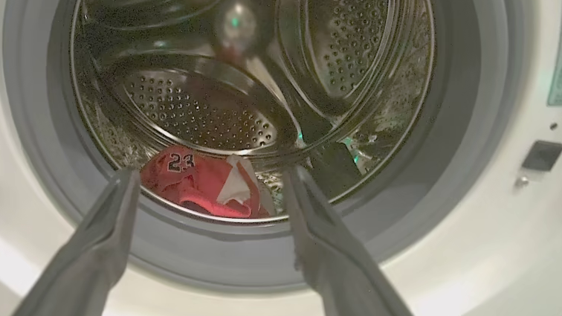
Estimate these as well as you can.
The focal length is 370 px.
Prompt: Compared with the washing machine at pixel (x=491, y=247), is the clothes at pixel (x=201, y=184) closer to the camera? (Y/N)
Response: N

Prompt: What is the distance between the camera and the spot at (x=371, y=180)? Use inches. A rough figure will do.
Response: Close to 13 in.

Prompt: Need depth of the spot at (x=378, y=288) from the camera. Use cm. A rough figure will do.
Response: I'd estimate 7 cm.

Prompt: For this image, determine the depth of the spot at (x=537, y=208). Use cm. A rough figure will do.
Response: Approximately 30 cm.

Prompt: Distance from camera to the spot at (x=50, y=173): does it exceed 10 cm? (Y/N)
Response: Y

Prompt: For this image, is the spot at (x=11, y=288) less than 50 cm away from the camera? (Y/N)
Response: Y

